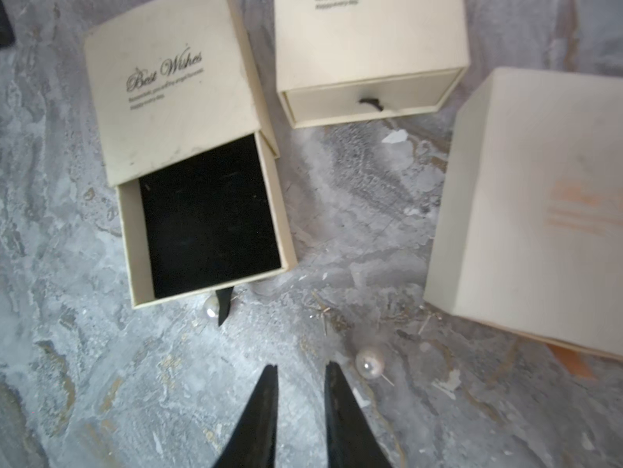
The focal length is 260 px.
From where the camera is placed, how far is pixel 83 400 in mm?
154

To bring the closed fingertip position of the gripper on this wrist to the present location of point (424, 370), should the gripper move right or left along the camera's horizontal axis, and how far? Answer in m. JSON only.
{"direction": "right", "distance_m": 0.058}

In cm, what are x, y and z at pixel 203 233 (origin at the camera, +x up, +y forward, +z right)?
(0.0, 13.0, -5.5)

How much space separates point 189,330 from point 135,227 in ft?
0.20

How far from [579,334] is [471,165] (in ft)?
0.22

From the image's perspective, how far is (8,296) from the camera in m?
0.17

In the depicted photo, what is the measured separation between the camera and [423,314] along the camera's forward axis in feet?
0.44

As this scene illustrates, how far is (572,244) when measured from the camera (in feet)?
0.32

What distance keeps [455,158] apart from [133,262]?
0.16 metres

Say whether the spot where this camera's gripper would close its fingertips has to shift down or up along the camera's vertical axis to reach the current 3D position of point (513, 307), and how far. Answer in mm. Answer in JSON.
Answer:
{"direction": "up", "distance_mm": 25}

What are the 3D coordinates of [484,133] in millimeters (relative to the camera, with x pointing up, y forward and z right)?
(36, 102, 67)

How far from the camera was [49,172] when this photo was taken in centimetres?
16.8

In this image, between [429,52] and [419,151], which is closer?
[429,52]

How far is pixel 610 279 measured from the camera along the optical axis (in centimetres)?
9.5

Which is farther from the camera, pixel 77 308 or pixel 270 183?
pixel 77 308

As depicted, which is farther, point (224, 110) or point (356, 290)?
point (356, 290)

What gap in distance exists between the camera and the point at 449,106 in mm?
140

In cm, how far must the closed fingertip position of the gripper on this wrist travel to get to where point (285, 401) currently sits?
5.7

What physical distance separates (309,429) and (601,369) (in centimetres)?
13.9

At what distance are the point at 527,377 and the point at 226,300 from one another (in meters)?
0.15

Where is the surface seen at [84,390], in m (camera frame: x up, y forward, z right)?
(-0.088, 0.154, -0.137)

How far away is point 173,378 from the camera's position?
0.485ft

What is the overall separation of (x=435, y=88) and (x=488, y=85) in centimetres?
2.1

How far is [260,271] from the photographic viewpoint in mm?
123

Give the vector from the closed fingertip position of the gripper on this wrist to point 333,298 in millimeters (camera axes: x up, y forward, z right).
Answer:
(18, 45, 14)
